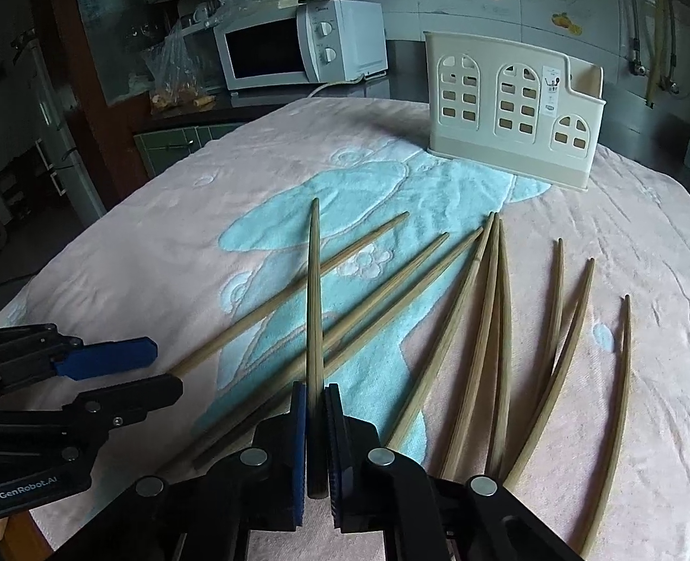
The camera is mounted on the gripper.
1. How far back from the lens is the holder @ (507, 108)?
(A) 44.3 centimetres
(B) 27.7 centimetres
(B)
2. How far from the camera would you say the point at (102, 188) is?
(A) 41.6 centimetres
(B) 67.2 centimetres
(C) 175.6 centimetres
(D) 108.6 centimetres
(D)
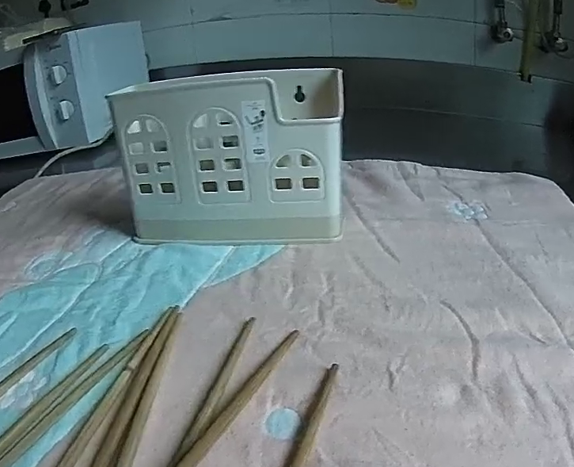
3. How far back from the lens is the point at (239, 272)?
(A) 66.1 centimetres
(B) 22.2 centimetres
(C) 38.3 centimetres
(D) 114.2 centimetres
(C)
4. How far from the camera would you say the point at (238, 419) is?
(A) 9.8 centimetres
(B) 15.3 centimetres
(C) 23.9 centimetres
(C)
